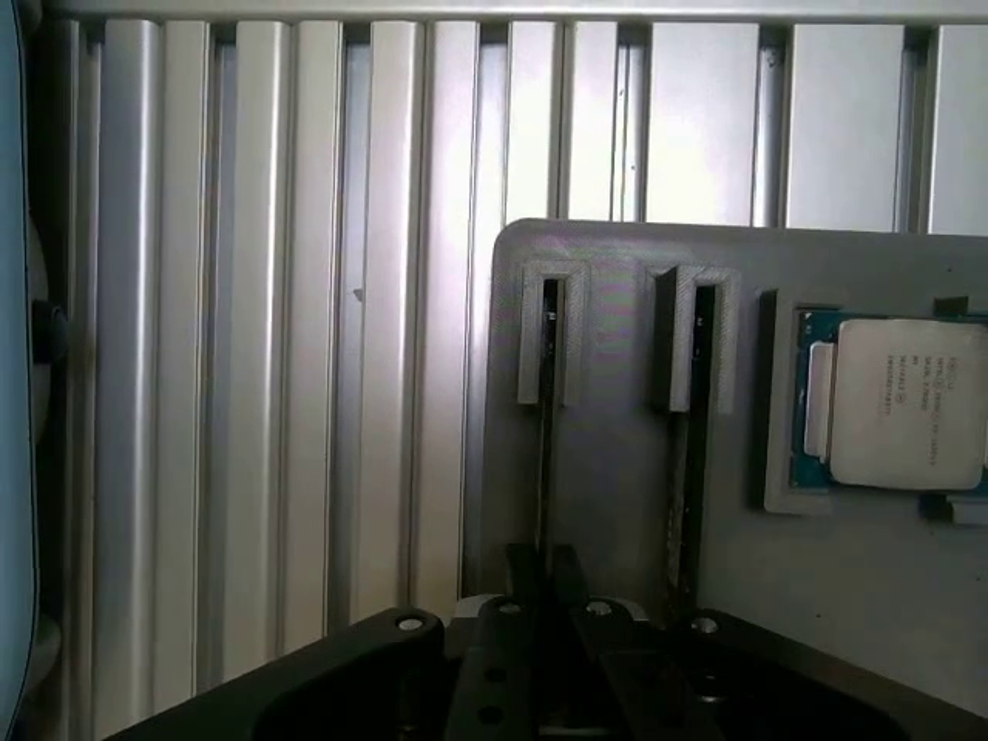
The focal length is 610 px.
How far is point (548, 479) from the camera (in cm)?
16.4
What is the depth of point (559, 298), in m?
0.146
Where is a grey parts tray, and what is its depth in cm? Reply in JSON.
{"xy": [673, 500], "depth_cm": 16.5}
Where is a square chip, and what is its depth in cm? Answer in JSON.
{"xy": [911, 377], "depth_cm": 14.9}
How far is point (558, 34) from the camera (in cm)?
17.4
